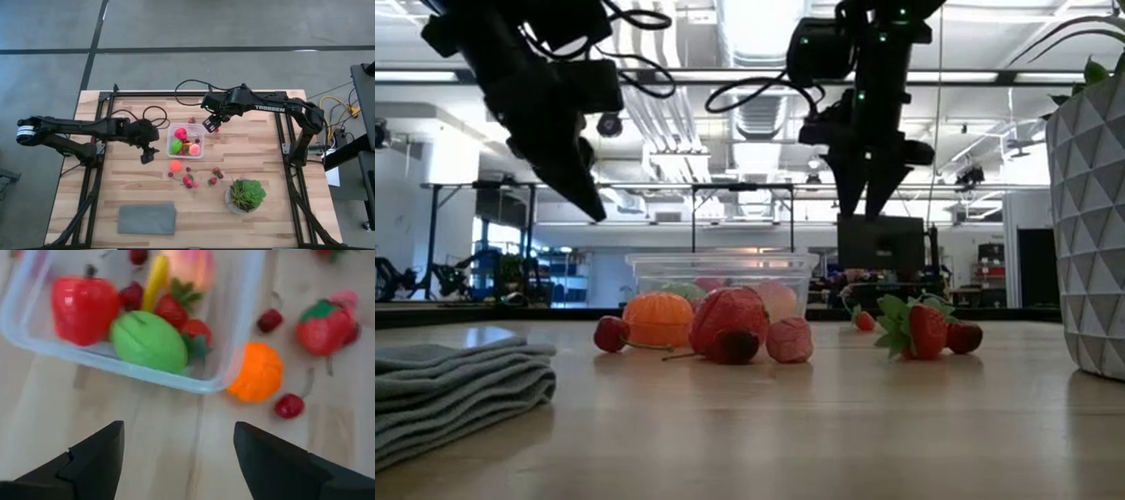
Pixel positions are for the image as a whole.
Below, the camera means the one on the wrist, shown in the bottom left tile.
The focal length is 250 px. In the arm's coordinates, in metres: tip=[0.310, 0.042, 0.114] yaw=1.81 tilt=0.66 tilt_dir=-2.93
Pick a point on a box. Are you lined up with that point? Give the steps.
Box: at (134, 370)
Where the gripper would land, going straight down: (166, 449)
Error right in the picture ≈ -0.025 m
Error up in the picture ≈ 0.046 m
Picture right, in the arm's axes = (cos(yaw), sin(yaw)) = (cos(1.81), sin(1.81)) = (-0.237, 0.972)
Picture up, in the arm's axes = (-sin(yaw), cos(yaw)) = (-0.972, -0.237)
Move = error right * picture right + error up * picture up = -0.025 * (-0.237, 0.972) + 0.046 * (-0.972, -0.237) = (-0.039, -0.035) m
New position = tip + move = (0.310, 0.042) + (-0.039, -0.035) = (0.271, 0.007) m
Length of the move = sqrt((-0.039)^2 + (-0.035)^2) = 0.052 m
Lined up (within 0.02 m)? 0.052 >= 0.02, so no
